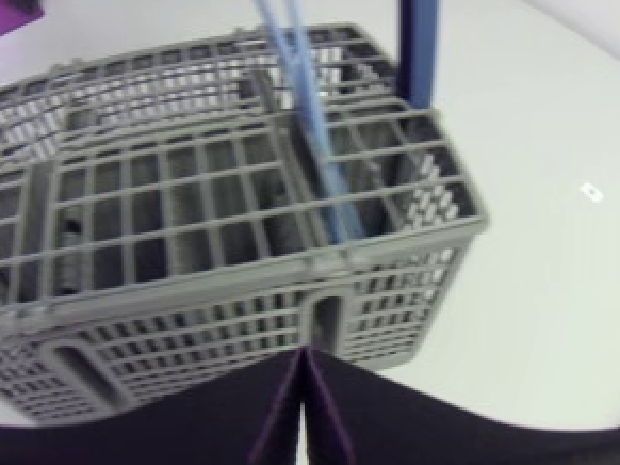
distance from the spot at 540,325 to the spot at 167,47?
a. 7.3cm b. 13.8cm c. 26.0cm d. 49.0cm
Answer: c.
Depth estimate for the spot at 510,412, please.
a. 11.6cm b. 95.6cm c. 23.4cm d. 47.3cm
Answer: c.
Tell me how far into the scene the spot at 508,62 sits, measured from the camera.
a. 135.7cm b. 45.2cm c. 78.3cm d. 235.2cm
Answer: b.
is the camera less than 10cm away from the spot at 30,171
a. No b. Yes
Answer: a.
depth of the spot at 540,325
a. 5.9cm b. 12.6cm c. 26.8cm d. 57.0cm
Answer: c.
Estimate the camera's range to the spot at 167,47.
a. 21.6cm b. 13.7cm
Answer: a.
